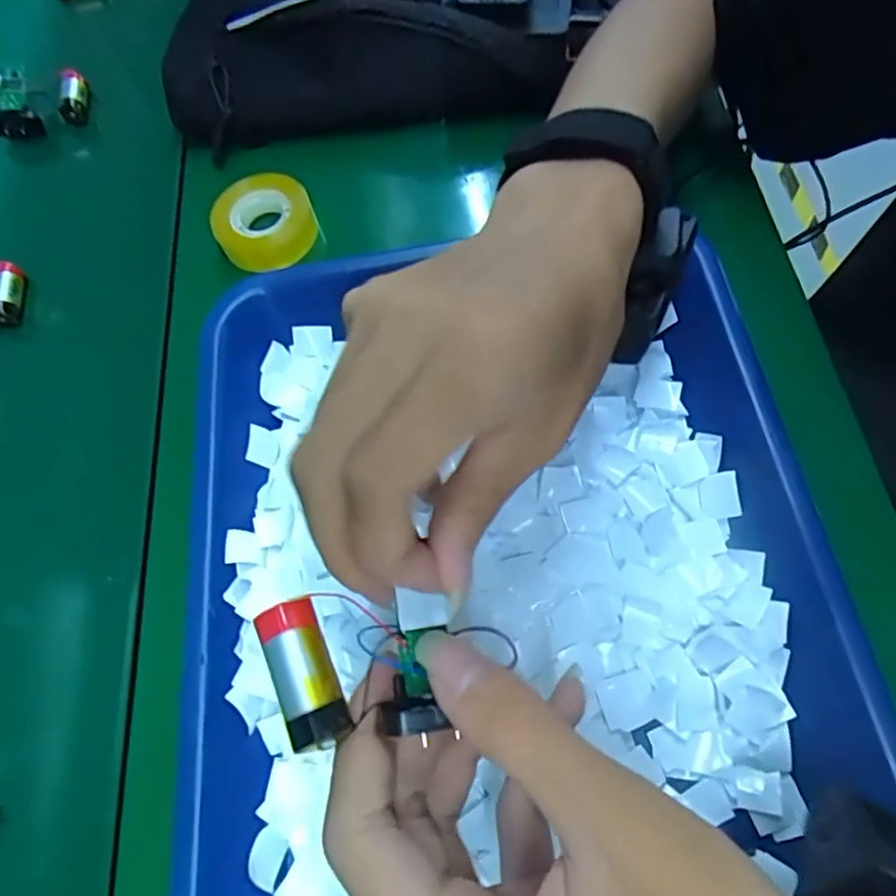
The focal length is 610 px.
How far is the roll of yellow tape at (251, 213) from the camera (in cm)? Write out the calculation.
Endpoints: (209, 222), (318, 222)
Actual size ≈ 6.4 cm
Size in the image = 318 − 209 = 109 px
Distance from the camera = focal length × actual size / size in the image = 610 × 6.4 / 109 = 35.8 cm
